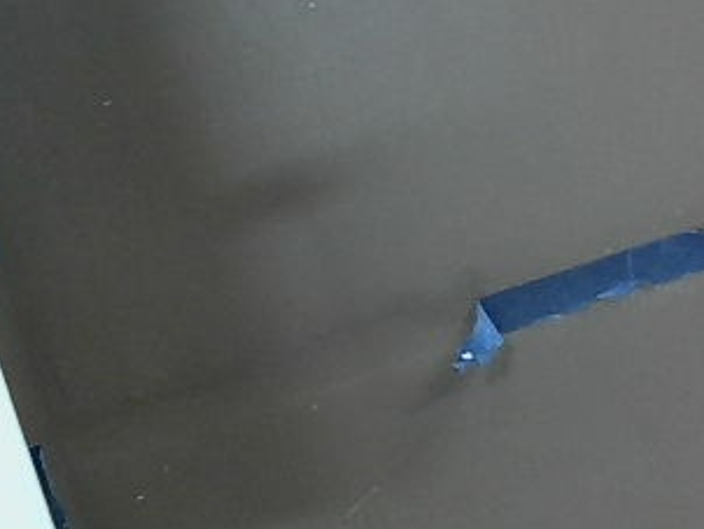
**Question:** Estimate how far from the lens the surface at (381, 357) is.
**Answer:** Its depth is about 265 mm.

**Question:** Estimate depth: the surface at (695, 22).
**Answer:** Maybe 250 mm.

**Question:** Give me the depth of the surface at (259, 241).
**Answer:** About 271 mm from the camera.

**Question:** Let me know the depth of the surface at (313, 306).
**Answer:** About 269 mm from the camera.

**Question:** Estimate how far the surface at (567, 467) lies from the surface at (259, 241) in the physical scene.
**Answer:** Roughly 93 mm in a straight line.

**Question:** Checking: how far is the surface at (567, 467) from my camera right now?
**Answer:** Close to 257 mm.

